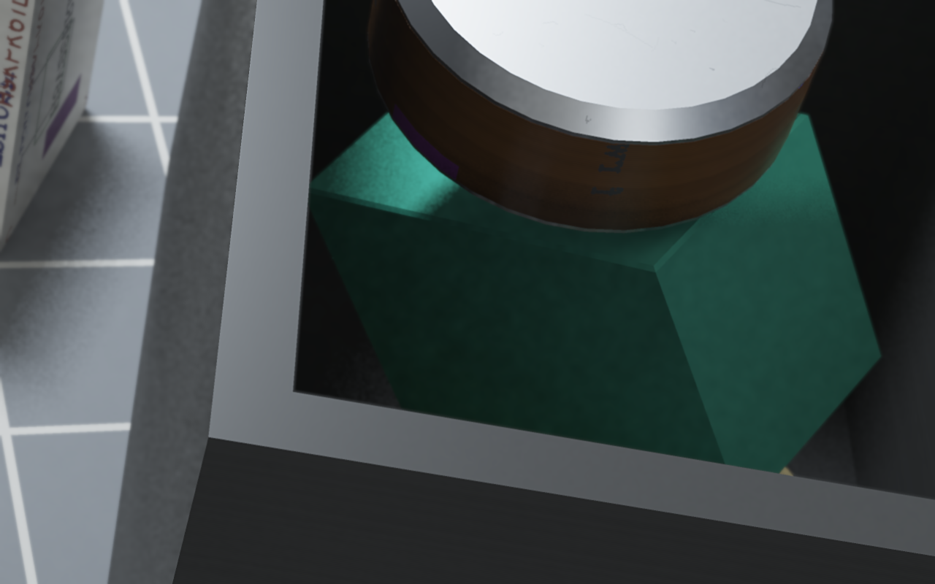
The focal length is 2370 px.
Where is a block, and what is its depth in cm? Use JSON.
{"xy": [605, 309], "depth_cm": 46.3}
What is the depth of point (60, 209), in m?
0.631
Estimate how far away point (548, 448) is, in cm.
30.2
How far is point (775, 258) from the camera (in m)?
0.469
